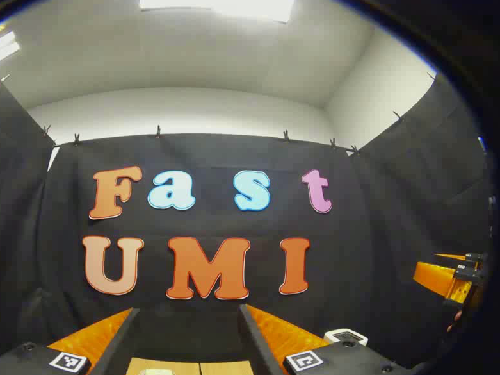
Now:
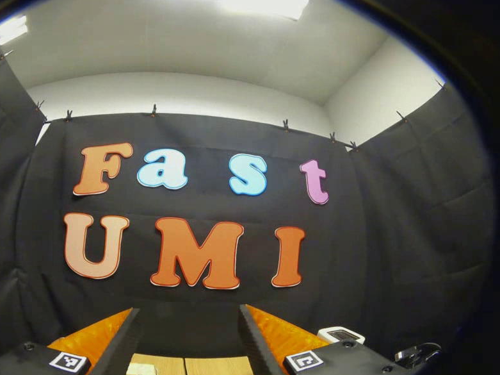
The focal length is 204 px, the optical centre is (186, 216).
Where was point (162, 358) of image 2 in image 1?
[180, 363]
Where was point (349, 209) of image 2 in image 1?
[353, 214]
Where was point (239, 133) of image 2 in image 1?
[241, 149]
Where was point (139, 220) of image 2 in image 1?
[152, 241]
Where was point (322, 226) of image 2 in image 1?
[326, 234]
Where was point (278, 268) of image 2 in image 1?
[284, 277]
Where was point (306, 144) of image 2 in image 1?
[307, 154]
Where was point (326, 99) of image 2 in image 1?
[325, 102]
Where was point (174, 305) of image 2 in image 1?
[189, 315]
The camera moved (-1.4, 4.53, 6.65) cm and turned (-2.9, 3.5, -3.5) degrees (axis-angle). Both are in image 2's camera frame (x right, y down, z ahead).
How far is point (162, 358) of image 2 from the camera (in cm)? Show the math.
Same point in image 1: (180, 363)
Lens distortion: too large to triangulate
Depth ≈ 65.8 cm
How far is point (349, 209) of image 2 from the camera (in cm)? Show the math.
Same point in image 1: (353, 214)
Lens distortion: too large to triangulate
Depth ≈ 79.1 cm
